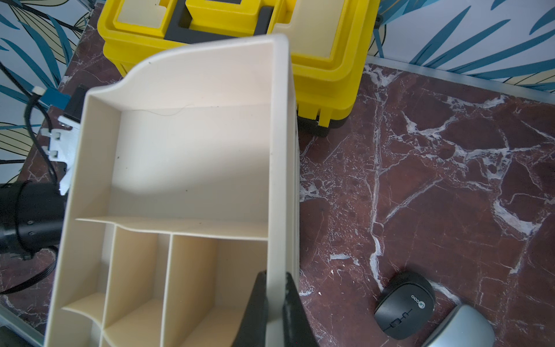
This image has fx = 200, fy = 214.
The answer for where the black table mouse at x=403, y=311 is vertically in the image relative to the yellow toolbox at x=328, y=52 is down.
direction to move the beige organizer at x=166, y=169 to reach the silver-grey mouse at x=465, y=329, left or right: right
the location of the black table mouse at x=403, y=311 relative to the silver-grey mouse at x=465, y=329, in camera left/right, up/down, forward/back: 8.5 cm left, 1.9 cm up and 0.8 cm forward
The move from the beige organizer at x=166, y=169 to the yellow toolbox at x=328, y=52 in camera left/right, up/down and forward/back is 14.7 cm right, 11.6 cm up and 4.6 cm forward.
